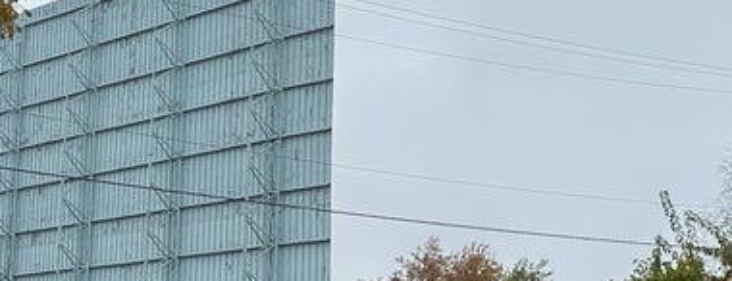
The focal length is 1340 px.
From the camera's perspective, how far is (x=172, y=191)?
4508cm

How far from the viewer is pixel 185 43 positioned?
49777 millimetres

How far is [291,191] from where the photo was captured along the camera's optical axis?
44.0 meters

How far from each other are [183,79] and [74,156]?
6.84m

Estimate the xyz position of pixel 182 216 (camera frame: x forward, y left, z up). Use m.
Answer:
(48.45, 6.72, -2.78)

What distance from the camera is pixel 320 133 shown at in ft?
143

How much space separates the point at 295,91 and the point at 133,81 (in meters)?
9.63

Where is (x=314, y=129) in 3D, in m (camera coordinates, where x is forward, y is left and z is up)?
(43.76, 1.68, 0.35)

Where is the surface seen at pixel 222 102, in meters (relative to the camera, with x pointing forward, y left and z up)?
(47.49, 5.12, 1.35)

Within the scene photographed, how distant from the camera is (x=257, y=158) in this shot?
4520 cm

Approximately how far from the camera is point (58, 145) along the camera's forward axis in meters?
54.3

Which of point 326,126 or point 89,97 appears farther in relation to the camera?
point 89,97

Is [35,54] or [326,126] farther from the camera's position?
[35,54]

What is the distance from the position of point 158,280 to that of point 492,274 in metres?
12.6

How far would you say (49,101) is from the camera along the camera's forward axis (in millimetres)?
55321

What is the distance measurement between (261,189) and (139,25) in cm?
1112

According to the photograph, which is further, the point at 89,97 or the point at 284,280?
the point at 89,97

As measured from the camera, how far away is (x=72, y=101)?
54.0 meters

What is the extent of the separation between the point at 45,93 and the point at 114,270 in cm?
936

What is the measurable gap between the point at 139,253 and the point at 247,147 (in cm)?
725

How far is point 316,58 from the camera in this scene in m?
44.4
